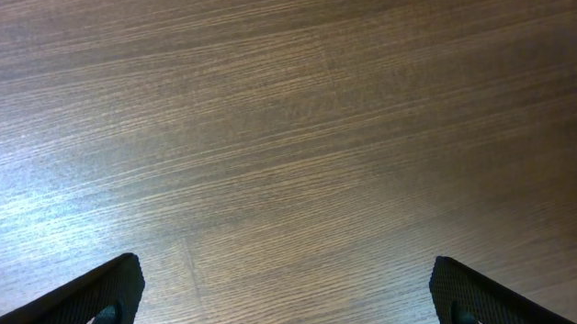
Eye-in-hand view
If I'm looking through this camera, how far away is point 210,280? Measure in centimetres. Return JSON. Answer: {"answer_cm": 26.6}
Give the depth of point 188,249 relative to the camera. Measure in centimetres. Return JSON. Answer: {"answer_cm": 26.5}
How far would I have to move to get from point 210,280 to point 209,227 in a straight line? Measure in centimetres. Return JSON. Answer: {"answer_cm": 4.8}
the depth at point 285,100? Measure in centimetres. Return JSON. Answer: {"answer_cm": 27.2}
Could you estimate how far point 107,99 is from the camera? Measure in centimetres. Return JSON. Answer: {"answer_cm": 26.2}
